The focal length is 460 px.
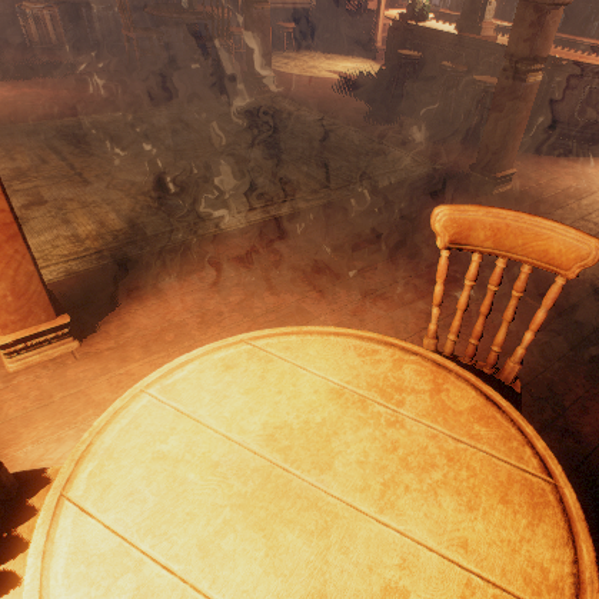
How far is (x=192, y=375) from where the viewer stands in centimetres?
152

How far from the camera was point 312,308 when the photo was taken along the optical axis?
317cm

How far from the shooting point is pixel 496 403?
4.66 ft

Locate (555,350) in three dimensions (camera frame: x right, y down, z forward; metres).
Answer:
(1.68, 0.34, 2.84)

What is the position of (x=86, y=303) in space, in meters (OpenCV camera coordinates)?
(-1.38, 0.06, 3.16)

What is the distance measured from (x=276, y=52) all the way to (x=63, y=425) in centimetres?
985

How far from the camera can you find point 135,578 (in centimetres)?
99

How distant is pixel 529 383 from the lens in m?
2.59

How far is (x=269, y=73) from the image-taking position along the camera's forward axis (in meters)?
7.82

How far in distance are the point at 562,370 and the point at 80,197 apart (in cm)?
412

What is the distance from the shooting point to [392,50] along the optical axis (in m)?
8.21

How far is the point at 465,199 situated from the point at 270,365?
12.7ft

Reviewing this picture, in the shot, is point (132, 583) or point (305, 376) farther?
point (305, 376)

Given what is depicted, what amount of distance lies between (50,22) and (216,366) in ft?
32.4

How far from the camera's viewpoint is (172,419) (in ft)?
4.48

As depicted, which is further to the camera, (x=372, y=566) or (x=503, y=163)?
(x=503, y=163)

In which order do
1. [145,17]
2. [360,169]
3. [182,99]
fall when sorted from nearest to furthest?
1. [360,169]
2. [182,99]
3. [145,17]

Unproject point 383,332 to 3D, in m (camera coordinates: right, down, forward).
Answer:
(0.56, 0.23, 2.97)

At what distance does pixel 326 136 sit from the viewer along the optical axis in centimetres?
600

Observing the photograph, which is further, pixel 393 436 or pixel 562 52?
pixel 562 52

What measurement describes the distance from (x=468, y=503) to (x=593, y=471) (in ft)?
4.77

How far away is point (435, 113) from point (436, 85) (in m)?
0.77

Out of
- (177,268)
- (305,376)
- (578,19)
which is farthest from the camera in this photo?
(578,19)
